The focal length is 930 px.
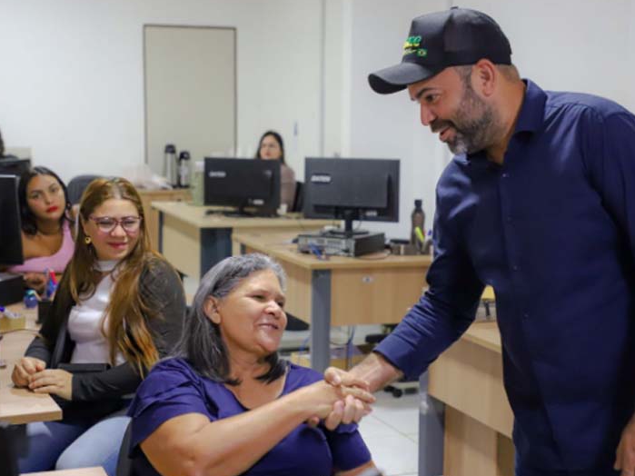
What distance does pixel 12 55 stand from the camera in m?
8.37

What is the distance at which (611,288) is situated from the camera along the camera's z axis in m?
1.79

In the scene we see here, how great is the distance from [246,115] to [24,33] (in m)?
2.21

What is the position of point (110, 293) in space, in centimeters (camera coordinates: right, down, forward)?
(-65, 18, 291)

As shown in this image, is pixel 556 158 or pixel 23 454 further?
pixel 556 158

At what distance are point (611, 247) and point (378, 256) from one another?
3.15 meters

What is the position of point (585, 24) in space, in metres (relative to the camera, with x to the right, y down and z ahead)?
(1.40, -1.11, 4.83)

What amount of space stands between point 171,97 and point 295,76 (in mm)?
1419

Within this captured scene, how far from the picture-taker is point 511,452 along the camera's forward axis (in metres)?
3.43

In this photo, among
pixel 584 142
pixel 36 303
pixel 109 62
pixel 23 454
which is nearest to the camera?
pixel 23 454

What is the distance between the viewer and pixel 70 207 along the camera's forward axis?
13.9ft

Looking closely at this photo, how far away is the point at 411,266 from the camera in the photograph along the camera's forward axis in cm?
485

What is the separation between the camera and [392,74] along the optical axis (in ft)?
5.88

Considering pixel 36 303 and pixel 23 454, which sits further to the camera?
pixel 36 303

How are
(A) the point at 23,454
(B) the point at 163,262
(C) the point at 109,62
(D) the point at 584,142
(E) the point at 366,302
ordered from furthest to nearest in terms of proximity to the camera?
(C) the point at 109,62 → (E) the point at 366,302 → (B) the point at 163,262 → (D) the point at 584,142 → (A) the point at 23,454

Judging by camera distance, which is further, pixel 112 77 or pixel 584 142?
pixel 112 77

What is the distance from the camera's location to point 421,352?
2083mm

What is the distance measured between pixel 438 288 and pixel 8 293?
2.12 m

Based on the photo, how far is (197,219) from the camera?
636cm

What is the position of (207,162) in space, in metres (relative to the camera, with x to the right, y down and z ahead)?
(-0.76, -0.53, 6.41)

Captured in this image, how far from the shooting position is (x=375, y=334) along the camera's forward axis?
5976 millimetres

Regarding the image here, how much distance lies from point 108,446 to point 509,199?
1.43 m

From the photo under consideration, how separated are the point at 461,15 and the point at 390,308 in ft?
10.4
